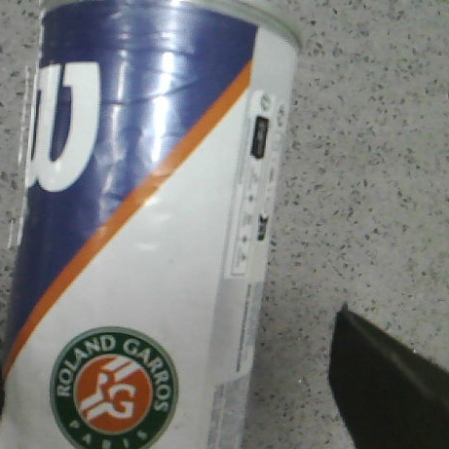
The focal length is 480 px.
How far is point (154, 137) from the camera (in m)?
0.091
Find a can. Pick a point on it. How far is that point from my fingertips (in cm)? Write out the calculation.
Where the fingertips would meet: at (170, 354), depth ≈ 11.7 cm
Can: at (159, 114), depth ≈ 9.1 cm
Forward = object depth - fingertip depth = 9.1 - 11.7 = -2.6 cm
Right of the fingertips ≈ -0.3 cm
Down from the fingertips ≈ -5.2 cm
Total distance = sqrt(forward^2 + right^2 + down^2) = sqrt((-2.6)^2 + (-0.3)^2 + (-5.2)^2) = 5.8 cm
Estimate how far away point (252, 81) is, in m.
0.097
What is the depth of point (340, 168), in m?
0.212
